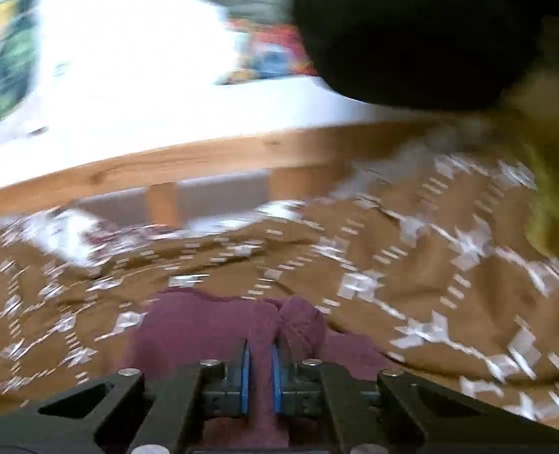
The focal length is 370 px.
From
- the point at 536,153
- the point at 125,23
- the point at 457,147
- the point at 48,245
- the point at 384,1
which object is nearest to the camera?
the point at 384,1

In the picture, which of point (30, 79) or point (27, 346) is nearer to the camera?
point (27, 346)

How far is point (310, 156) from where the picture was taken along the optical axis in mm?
532

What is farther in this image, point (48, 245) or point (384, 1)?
point (48, 245)

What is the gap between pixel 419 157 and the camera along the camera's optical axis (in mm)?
405

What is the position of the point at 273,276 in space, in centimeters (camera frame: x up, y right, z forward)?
(-4.6, -0.6, 34.5)

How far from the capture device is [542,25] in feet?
0.75

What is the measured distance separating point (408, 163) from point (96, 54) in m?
0.56

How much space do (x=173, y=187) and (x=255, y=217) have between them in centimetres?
14.2

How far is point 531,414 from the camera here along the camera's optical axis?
130 millimetres

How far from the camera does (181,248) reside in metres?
0.43

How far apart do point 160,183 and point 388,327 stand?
0.42 metres

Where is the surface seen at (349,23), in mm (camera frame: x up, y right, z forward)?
(167, 58, 268)

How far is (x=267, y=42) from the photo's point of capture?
56.1cm

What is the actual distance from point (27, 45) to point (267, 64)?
0.50 meters

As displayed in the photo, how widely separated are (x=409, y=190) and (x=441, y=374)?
0.18 meters

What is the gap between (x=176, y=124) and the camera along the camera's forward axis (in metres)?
0.60

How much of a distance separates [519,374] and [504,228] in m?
0.10

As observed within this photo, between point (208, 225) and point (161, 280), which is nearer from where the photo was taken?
point (161, 280)

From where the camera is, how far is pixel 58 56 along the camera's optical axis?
0.57 meters

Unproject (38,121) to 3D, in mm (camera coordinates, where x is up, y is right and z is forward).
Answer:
(218, -468, 602)

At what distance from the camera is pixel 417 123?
512 millimetres

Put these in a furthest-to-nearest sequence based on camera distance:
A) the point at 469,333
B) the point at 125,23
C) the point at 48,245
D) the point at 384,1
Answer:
the point at 125,23 > the point at 48,245 > the point at 384,1 > the point at 469,333
